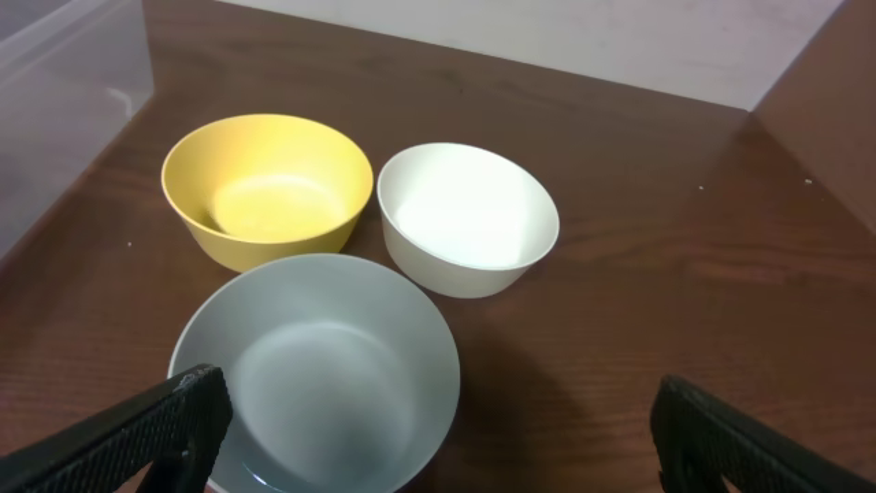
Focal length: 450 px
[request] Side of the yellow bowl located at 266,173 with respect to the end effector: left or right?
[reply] Going by the photo, left.
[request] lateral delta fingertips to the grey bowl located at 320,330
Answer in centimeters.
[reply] 6.4 centimeters to the left, more or less.
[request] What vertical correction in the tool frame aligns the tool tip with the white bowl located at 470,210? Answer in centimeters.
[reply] It's 4.6 centimeters down in the gripper's frame.
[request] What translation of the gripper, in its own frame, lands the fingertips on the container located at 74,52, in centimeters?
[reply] Go 20.6 centimeters to the left, 6.7 centimeters up and 19.9 centimeters forward.
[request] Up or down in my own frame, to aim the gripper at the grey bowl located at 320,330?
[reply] The gripper should go down.
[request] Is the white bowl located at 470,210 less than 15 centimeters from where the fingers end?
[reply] Nope.
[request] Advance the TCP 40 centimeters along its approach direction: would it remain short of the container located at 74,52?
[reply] Nope.
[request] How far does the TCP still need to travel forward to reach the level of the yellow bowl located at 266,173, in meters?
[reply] 0.237 meters.
